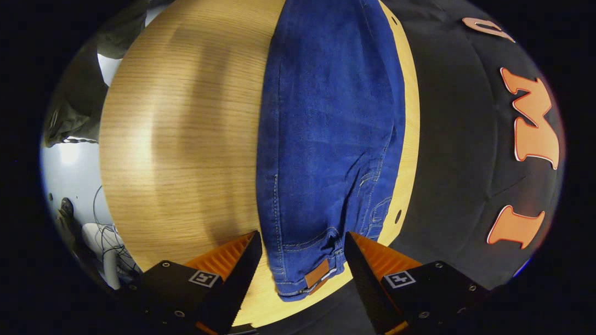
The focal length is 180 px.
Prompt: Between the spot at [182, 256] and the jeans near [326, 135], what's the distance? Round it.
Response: Roughly 16 centimeters.

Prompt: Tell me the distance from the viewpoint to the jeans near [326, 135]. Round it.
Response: Roughly 15 centimeters from the viewpoint.

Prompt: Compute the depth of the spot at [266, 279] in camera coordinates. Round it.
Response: 14 centimeters, roughly.

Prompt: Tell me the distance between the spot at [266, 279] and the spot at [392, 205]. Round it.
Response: My estimate is 38 centimeters.

